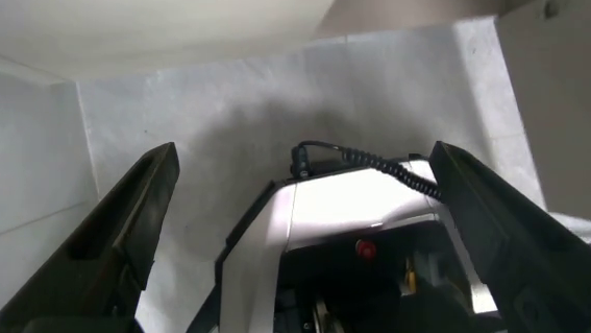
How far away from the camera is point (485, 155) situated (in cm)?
81.6

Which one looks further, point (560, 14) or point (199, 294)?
point (199, 294)

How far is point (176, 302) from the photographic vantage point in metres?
0.734

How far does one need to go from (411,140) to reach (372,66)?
0.188 m

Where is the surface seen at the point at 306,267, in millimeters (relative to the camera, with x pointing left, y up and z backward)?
(-16, -153, -513)

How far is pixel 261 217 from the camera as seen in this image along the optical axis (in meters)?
0.495

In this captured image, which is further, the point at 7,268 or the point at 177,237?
the point at 177,237

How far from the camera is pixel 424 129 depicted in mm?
789

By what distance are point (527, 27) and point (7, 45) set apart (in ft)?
2.588

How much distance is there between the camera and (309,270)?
0.515 m

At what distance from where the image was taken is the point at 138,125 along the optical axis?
69.2 cm

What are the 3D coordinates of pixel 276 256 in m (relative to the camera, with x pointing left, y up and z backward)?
(0.029, -0.132, -0.498)

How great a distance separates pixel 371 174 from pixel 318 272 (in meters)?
0.170

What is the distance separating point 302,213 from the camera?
500mm

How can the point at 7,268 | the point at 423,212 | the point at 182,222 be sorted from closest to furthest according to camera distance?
the point at 7,268 < the point at 423,212 < the point at 182,222

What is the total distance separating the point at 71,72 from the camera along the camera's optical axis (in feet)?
1.696

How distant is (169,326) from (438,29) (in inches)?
35.35

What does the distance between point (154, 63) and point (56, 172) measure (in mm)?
250

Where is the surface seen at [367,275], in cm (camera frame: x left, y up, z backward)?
(-11.4, -17.3, -54.4)

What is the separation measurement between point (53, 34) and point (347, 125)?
55.3cm

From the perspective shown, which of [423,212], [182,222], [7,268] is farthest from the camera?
[182,222]

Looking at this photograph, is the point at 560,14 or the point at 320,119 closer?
the point at 560,14

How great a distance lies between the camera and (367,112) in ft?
2.511
